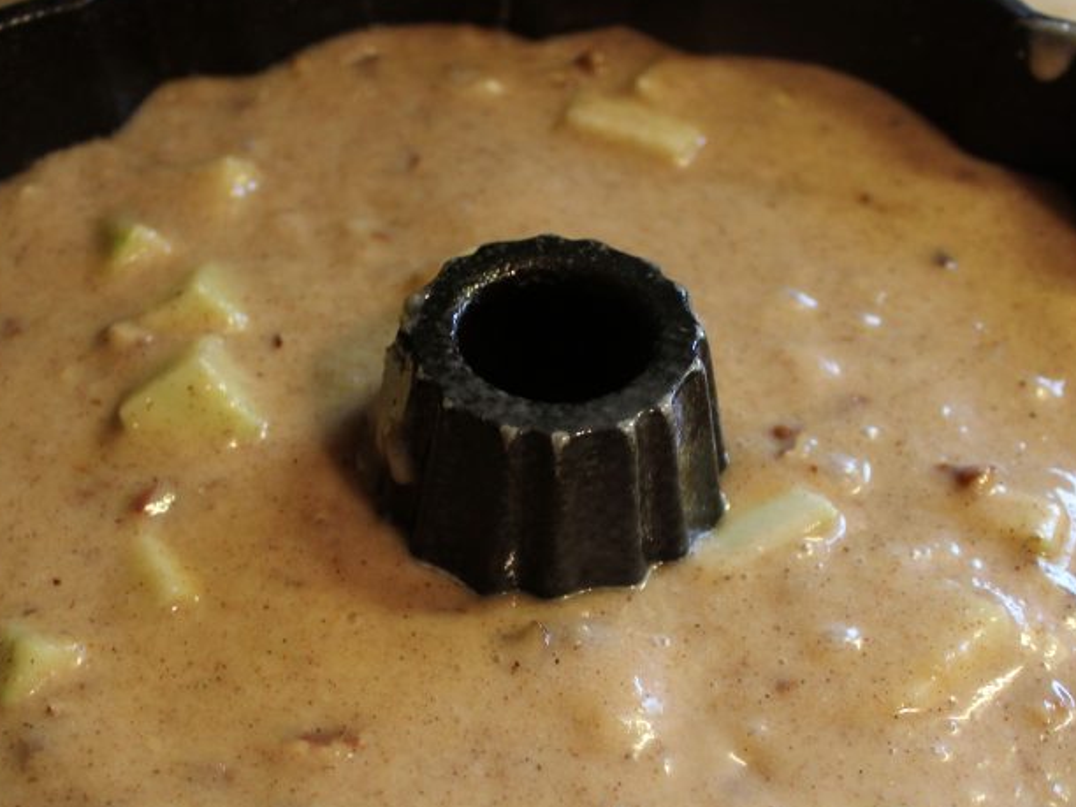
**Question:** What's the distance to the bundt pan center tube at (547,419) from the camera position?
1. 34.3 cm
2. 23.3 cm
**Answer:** 1. 34.3 cm

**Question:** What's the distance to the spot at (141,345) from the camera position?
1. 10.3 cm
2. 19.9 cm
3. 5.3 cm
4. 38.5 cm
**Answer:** 4. 38.5 cm

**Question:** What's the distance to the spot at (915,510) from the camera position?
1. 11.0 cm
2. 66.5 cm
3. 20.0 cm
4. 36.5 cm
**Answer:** 4. 36.5 cm

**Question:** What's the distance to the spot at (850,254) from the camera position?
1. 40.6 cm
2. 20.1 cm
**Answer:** 1. 40.6 cm

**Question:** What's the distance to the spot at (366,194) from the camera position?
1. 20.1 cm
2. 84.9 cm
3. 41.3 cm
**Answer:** 3. 41.3 cm

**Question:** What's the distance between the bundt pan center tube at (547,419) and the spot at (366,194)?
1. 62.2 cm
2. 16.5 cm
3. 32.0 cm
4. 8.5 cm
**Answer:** 4. 8.5 cm

